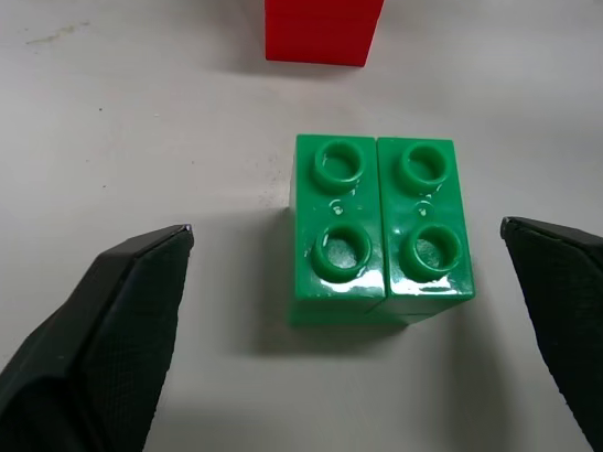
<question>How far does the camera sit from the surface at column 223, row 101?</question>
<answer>4.9in</answer>
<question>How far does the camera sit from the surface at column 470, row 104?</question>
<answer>5.0in</answer>
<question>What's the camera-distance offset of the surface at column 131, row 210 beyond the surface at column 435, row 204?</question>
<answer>1.1in</answer>
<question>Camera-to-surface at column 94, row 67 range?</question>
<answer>4.9in</answer>
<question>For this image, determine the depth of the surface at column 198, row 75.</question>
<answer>4.9in</answer>
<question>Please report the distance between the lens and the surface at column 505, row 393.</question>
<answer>3.9in</answer>
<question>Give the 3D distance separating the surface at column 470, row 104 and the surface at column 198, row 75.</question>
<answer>3.2in</answer>
